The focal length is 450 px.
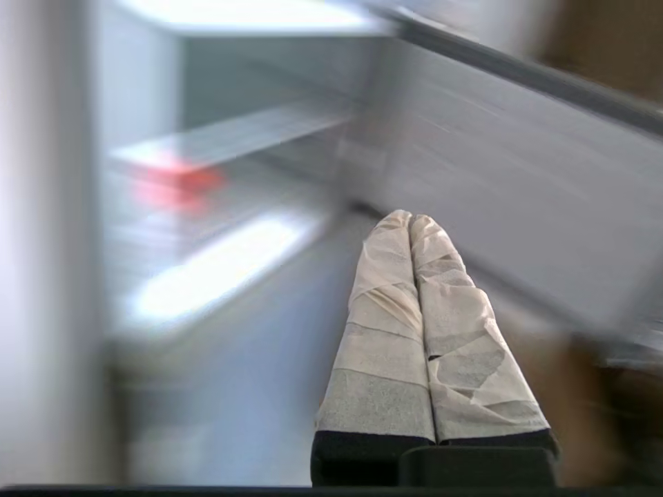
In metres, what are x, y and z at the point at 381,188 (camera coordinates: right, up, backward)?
(0.096, 0.119, -0.882)

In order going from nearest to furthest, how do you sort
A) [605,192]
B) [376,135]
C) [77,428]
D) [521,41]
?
[77,428] < [605,192] < [376,135] < [521,41]

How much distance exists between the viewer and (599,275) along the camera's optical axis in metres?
0.78

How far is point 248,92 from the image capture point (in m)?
0.54

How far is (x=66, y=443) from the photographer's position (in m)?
0.51

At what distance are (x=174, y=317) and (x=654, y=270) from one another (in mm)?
772

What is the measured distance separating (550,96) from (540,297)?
1.230ft

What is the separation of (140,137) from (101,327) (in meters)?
0.20

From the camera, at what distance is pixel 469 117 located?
0.76m

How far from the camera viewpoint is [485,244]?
33.20 inches

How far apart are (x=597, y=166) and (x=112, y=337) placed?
73.3 centimetres

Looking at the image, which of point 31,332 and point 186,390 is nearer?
point 31,332

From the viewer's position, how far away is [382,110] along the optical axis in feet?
2.66

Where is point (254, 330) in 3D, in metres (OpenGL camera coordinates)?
(-0.109, -0.116, -0.649)

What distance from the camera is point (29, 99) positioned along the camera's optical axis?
0.32 metres

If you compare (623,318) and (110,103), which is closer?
(110,103)

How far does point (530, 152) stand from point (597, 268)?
24.6 centimetres

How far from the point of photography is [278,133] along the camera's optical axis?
0.63 m

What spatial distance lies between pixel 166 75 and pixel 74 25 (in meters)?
0.10

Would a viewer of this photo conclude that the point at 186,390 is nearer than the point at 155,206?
No

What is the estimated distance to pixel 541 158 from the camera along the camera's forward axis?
73.8cm

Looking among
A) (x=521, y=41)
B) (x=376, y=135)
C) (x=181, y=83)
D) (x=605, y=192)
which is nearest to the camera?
(x=181, y=83)

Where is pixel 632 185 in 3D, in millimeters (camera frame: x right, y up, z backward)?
(488, 103, -698)
